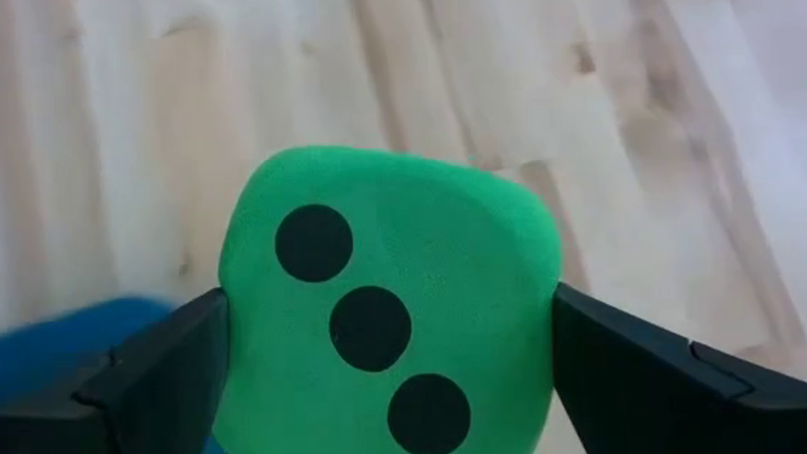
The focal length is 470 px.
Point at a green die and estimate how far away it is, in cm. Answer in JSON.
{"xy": [392, 261], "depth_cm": 9.9}
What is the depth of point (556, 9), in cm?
28.6
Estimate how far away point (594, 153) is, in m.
0.272
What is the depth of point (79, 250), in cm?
28.8
